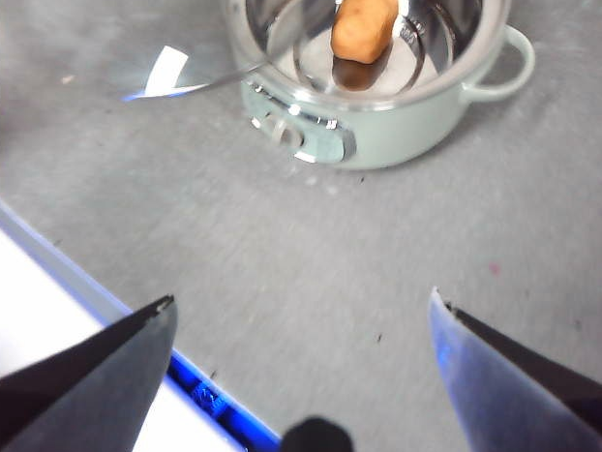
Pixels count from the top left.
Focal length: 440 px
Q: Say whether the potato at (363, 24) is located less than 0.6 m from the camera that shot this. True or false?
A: true
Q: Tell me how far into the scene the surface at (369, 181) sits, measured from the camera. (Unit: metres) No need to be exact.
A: 0.46 m
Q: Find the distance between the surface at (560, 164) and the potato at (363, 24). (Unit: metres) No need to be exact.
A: 0.25 m
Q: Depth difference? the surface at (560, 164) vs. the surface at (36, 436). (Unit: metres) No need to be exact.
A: 0.38 m
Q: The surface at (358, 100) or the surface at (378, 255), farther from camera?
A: the surface at (378, 255)
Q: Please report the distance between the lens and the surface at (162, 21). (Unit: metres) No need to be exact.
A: 0.53 m
